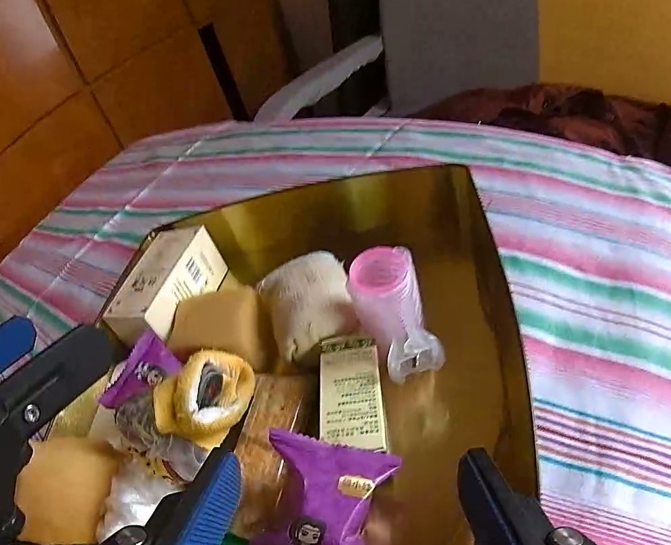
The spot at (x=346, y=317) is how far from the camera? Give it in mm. About 237 millimeters.
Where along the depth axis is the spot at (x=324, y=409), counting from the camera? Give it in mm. About 192 millimeters.
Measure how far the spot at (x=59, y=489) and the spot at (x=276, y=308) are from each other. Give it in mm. About 171 millimeters.
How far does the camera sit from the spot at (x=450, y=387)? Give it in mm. About 221 millimeters.
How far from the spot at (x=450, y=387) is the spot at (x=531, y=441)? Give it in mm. About 82 millimeters.
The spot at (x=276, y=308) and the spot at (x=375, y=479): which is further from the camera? The spot at (x=276, y=308).
